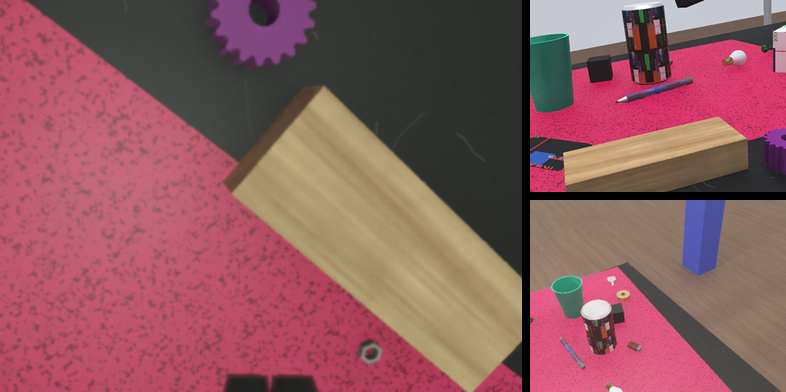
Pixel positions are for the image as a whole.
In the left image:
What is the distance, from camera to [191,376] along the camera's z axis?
23.8cm

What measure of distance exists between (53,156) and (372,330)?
0.550 ft

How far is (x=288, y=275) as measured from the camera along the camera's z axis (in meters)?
0.238

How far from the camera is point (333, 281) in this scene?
0.243 meters

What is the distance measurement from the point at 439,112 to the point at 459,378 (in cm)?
11.9

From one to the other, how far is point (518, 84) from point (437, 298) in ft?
0.338

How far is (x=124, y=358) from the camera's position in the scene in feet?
0.755

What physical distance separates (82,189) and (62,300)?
5.1cm

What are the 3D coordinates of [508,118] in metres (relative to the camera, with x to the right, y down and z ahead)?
(0.112, -0.035, 0.244)

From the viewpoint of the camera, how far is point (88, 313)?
0.223 meters

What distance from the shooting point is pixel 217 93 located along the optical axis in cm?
21.6

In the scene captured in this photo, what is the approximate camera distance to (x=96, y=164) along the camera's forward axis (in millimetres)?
212

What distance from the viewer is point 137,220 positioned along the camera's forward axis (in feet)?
0.719

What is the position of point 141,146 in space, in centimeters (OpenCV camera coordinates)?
(-5.0, -2.0, 21.4)

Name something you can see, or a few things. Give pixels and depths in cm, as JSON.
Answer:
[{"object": "gear", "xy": [275, 1], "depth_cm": 19.4}, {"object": "block", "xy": [385, 236], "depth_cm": 21.2}, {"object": "nut", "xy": [371, 356], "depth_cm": 25.2}]
